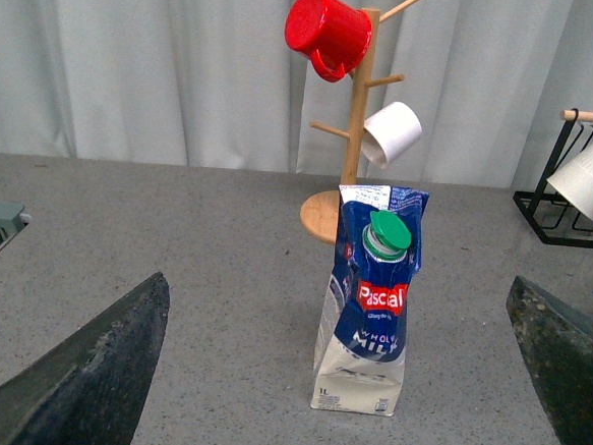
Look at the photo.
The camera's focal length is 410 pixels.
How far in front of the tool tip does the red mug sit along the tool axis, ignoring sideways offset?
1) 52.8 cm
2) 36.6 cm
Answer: 2
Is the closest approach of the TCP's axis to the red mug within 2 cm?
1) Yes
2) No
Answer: 2
